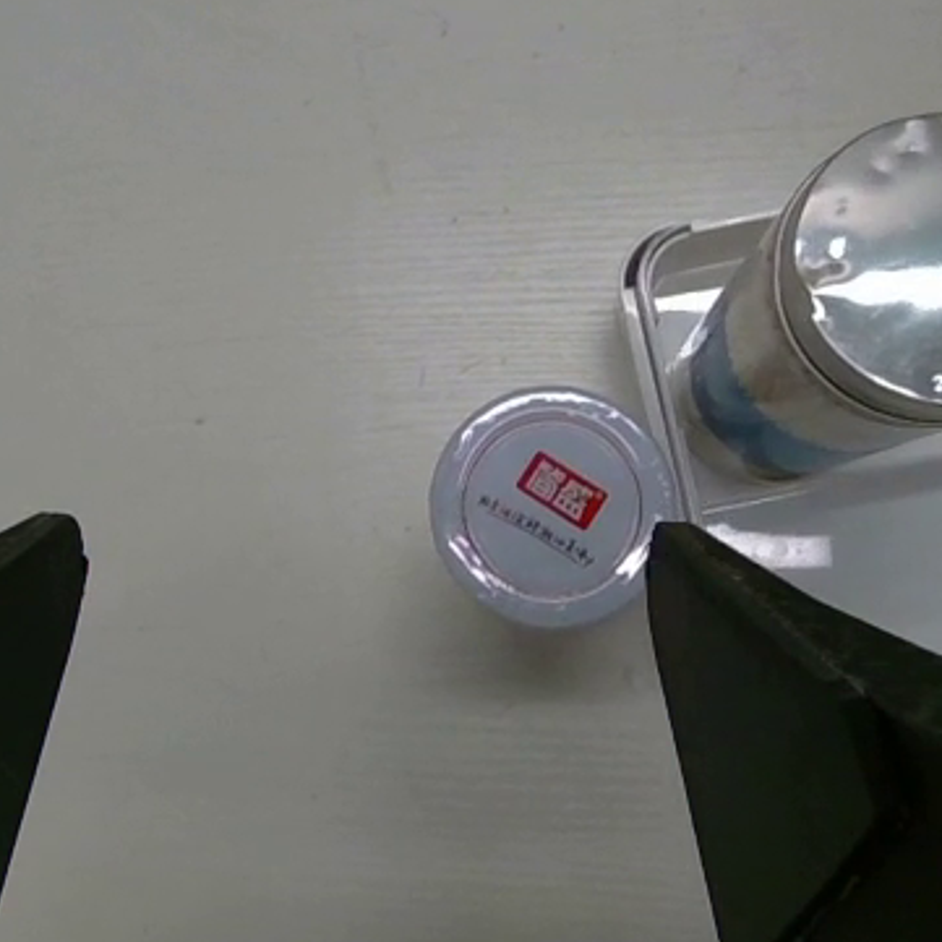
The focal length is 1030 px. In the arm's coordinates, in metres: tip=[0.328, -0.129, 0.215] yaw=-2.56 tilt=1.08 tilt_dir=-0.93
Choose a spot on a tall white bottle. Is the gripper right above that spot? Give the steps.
Tall white bottle: at (898, 298)
Going straight down, the gripper lands at: (443, 590)
Gap right in the picture ≈ 0.093 m
Gap up in the picture ≈ 0.047 m
Picture right, in the arm's axes = (cos(yaw), sin(yaw)) = (cos(-2.56), sin(-2.56)) = (-0.836, -0.549)
Picture up, in the arm's axes = (-sin(yaw), cos(yaw)) = (0.549, -0.836)
Move = gap right · picture right + gap up · picture up = 0.093 · (-0.836, -0.549) + 0.047 · (0.549, -0.836) = (-0.052, -0.090) m
New position = tip + move = (0.328, -0.129) + (-0.052, -0.090) = (0.276, -0.219) m
Distance to move = √((-0.052)² + (-0.090)²) = 0.104 m
Lined up (within 0.02 m)? 0.104 ≥ 0.02, so no
